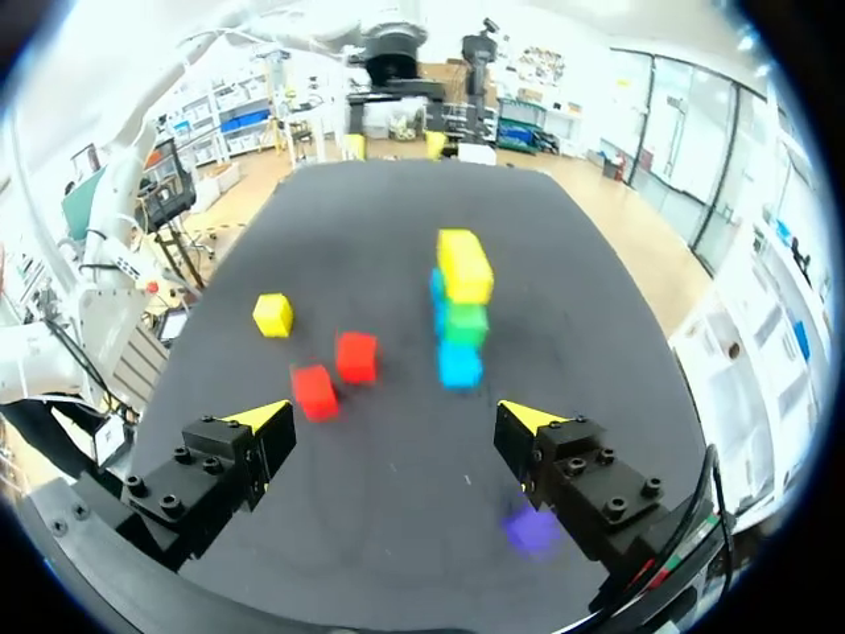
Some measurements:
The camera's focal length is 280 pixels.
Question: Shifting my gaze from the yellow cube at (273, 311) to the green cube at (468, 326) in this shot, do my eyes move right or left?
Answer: Right

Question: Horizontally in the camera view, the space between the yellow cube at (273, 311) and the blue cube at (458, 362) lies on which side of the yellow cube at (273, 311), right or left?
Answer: Right

